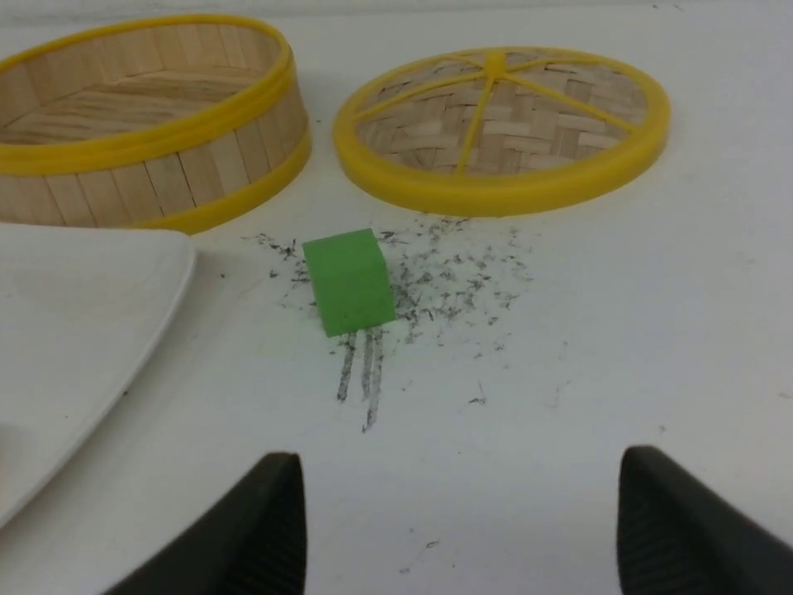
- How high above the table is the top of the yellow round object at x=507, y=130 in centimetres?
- 4.0 cm
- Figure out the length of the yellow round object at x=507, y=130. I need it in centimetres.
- 21.2 cm
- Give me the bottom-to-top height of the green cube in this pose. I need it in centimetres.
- 3.4 cm
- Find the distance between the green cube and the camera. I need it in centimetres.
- 34.1 cm
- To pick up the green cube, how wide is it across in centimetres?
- 3.5 cm
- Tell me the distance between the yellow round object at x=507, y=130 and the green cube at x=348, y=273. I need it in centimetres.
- 16.6 cm
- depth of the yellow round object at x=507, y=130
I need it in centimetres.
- 45.1 cm
